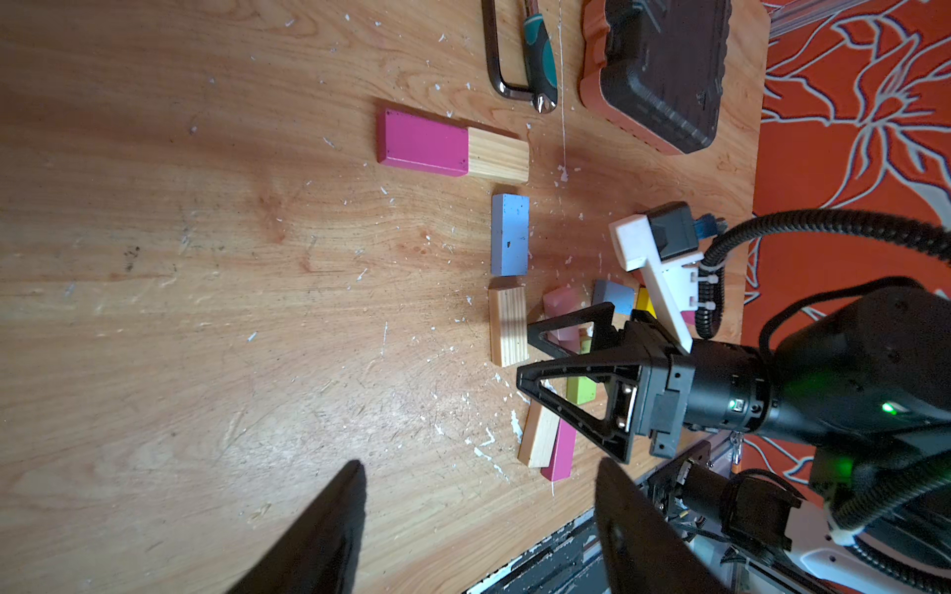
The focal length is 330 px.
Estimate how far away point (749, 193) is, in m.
0.611
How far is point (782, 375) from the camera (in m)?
0.218
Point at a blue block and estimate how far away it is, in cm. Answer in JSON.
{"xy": [508, 234], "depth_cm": 26.2}
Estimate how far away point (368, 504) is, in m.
0.224
